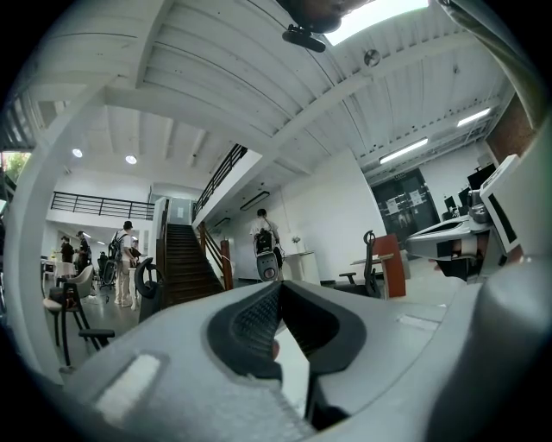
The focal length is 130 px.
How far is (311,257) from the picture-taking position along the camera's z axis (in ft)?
7.534

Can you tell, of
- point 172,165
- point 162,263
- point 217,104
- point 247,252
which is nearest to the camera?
point 217,104

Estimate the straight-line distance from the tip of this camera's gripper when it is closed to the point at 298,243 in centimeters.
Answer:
264.3

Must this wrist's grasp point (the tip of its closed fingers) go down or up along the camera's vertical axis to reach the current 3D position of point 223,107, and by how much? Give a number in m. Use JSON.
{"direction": "up", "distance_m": 1.435}

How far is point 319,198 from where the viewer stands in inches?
103.13

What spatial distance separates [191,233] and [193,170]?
3.824 m

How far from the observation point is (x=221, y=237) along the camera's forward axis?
5.363 meters

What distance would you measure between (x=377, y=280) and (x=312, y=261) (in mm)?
1124

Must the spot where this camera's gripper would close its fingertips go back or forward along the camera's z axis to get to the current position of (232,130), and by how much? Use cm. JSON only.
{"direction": "forward", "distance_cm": 131.8}

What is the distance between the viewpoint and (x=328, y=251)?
93.53 inches

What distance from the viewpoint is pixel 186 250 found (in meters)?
3.586

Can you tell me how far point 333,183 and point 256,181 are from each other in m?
1.753

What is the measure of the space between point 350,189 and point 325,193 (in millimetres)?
506

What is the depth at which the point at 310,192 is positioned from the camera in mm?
2794

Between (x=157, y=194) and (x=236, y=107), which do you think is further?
(x=157, y=194)

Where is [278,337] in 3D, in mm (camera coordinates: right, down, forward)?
(1, 466, 392)

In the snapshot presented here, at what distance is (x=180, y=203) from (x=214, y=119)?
689.4 centimetres

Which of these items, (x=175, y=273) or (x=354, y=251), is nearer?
(x=354, y=251)

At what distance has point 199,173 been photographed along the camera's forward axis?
21.628 feet

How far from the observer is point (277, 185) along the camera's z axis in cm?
338.9

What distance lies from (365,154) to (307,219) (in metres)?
2.087

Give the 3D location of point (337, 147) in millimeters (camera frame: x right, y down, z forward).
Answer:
(1191, -1392, 2270)

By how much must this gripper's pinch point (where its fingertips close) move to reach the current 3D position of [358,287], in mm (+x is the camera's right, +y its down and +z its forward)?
(967, 807, 1199)

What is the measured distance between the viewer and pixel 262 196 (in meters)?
3.100

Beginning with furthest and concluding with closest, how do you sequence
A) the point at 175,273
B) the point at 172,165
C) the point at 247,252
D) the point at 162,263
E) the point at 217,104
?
1. the point at 172,165
2. the point at 247,252
3. the point at 175,273
4. the point at 162,263
5. the point at 217,104

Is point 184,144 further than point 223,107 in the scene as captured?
Yes

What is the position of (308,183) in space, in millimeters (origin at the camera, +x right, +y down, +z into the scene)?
(689, -759, 2836)
